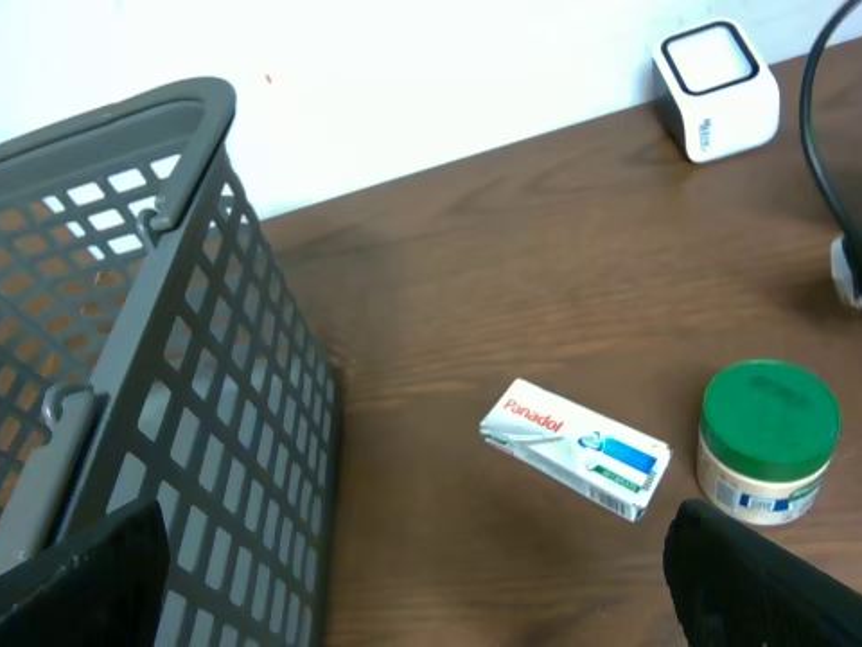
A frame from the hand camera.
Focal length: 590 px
How far is the white Panadol box located at (575,443) from me, looking through this camera, in cm?

roughly 39.2 cm

What's the sideways correction so the jaws line up with the white Panadol box located at (575,443), in cm?

right 10.7 cm

Does the green-lidded jar located at (769,412) lie closer than 15 cm to the tips of the claw? (yes/no)

no

